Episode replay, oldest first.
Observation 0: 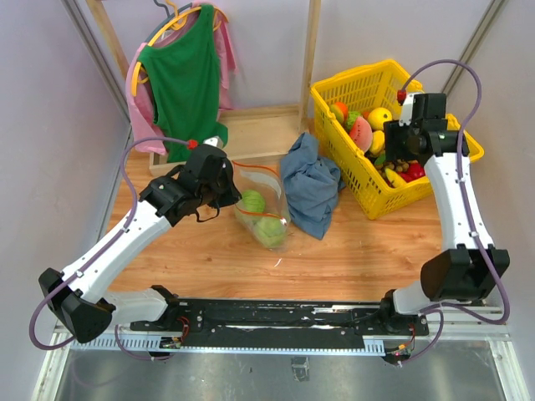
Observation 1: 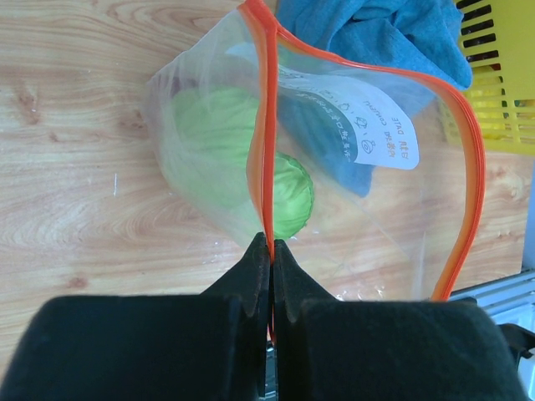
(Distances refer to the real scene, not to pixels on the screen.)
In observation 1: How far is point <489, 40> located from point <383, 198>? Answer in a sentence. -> The vector from point <489, 40> to point <383, 198> has a length of 222 mm.
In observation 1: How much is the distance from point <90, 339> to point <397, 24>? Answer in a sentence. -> The estimated distance from point <397, 24> to point <90, 339> is 357 mm.
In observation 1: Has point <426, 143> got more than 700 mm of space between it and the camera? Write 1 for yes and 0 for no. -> 0
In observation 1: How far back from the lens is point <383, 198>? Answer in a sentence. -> Looking through the camera, point <383, 198> is about 468 mm away.
